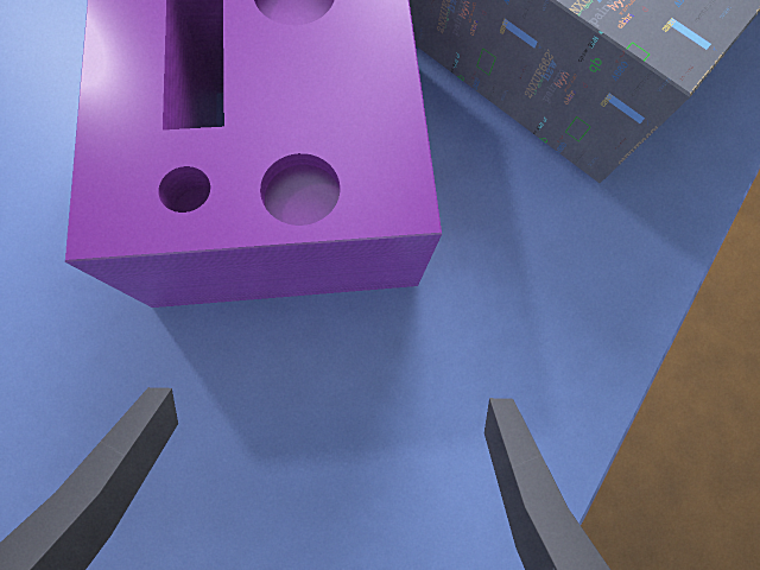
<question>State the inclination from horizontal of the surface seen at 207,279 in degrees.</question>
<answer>approx. 90°</answer>
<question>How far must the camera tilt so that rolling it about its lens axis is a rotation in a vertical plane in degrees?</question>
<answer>approx. 74°</answer>
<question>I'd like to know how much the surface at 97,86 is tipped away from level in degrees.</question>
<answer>approx. 0°</answer>
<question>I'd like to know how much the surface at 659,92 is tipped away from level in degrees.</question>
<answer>approx. 90°</answer>
